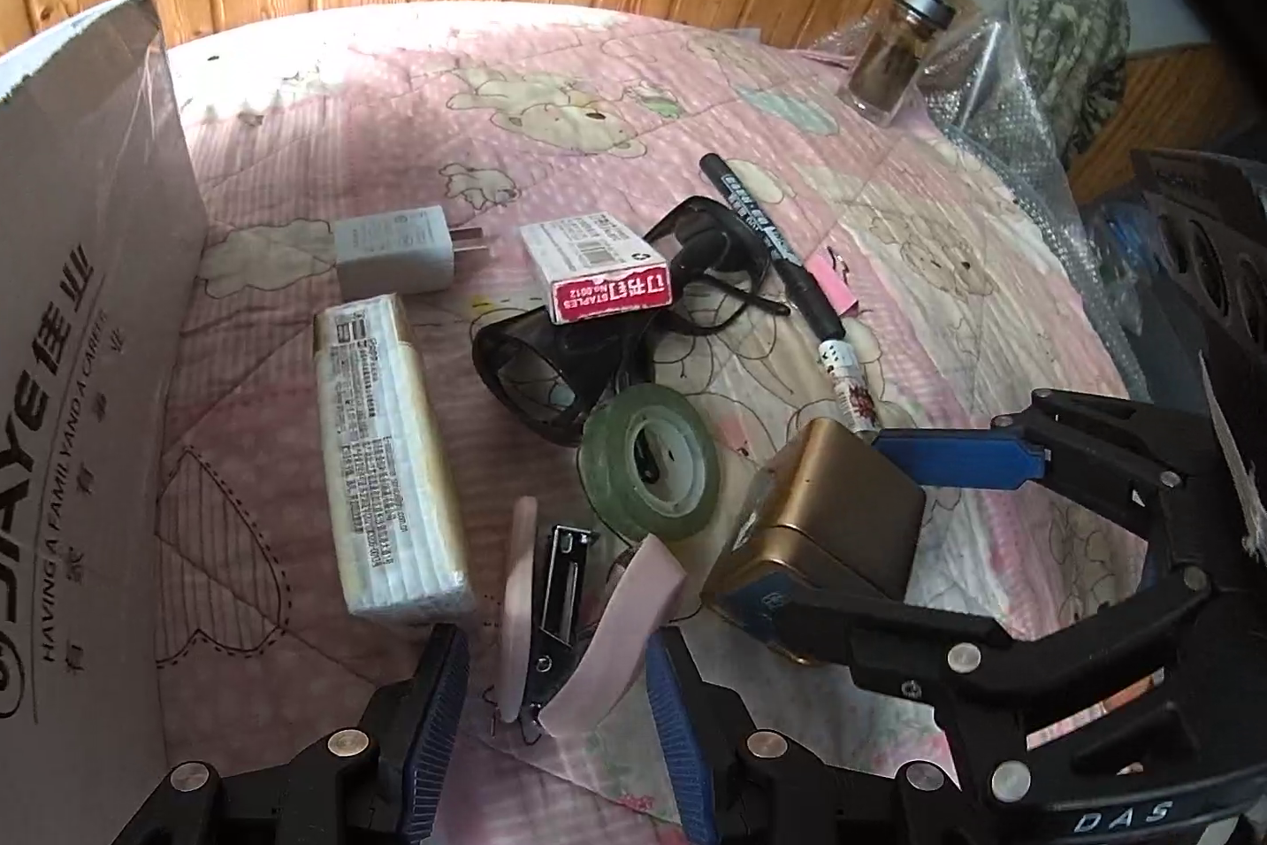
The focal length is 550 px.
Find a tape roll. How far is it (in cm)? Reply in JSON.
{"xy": [665, 497], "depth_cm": 16.7}
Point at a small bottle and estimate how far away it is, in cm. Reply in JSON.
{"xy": [876, 94], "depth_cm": 38.1}
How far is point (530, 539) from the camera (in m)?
0.151
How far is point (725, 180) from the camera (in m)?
0.246
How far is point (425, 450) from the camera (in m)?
0.115
